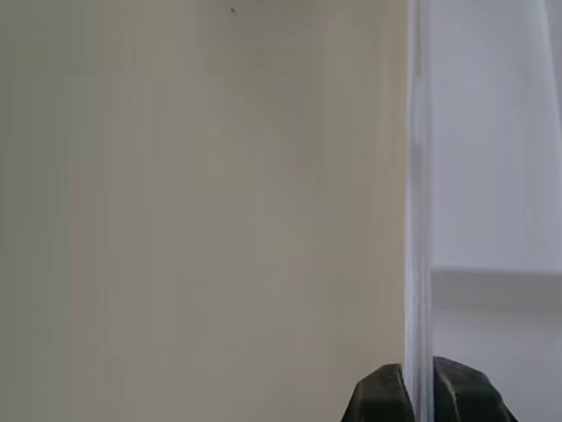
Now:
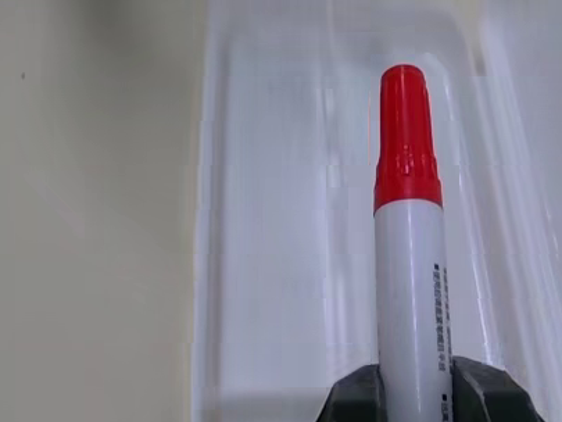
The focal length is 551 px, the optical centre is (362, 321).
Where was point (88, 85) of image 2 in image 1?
out of view
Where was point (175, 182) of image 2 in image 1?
[383, 79]
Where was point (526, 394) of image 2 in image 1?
on the gripper
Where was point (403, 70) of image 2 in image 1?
out of view
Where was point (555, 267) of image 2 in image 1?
out of view
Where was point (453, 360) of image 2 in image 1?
on the gripper
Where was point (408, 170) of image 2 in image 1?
out of view
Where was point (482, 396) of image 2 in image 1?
on the gripper
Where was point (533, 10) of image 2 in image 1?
out of view
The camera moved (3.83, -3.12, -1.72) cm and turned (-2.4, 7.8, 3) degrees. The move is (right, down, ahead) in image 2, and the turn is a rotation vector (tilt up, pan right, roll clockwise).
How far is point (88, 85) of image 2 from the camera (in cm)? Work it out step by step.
Match in image 1: out of view, so can't triangulate
Estimated depth ≈ 17.1 cm
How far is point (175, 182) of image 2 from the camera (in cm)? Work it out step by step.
Match in image 1: (383, 79)
Lens distortion: small
With the camera's turn undone = (383, 79) rotated by (2.4, -7.8, -3) degrees = (294, 51)
Disparity in y = 51 - 182 = -131 px
Pixels from centre = 51 - 321 = -270 px
Depth = (focal length · move down - pixels from centre · move ahead) / disparity = (551 · (-3.12) - (-270) · (-1.72)) / (-131) = (-1719.12 - 464.4) / (-131) = -2183.52 / (-131) = 16.7 cm
